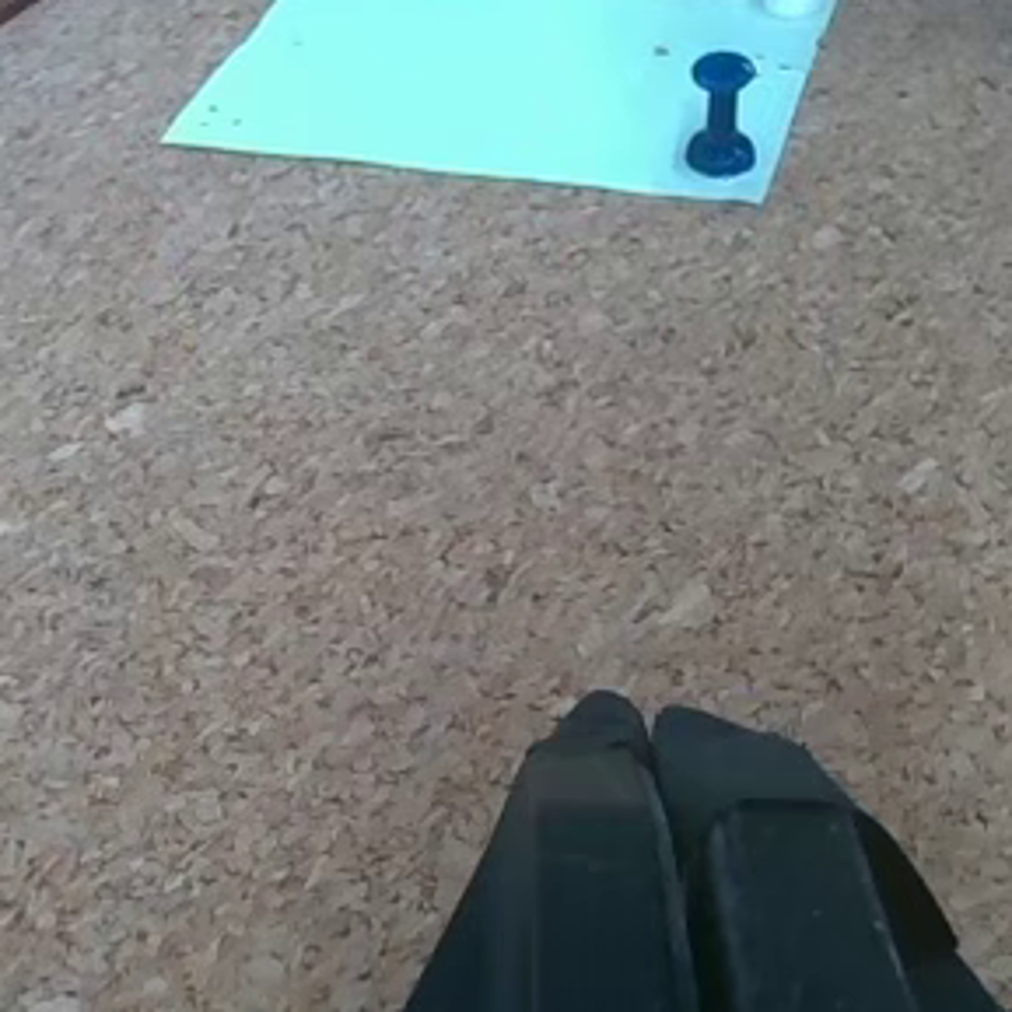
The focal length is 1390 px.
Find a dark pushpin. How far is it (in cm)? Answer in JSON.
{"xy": [723, 148], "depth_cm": 15.7}
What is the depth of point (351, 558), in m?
0.125
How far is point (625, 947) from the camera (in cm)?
6.7
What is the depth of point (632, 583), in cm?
12.0
